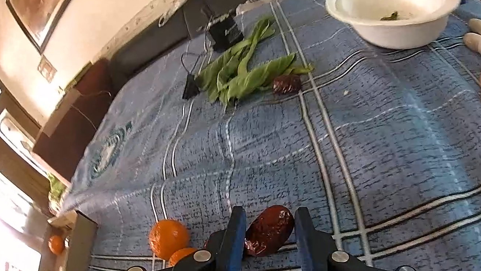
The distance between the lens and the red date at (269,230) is 0.119 m.
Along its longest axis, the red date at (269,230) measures 0.036 m.
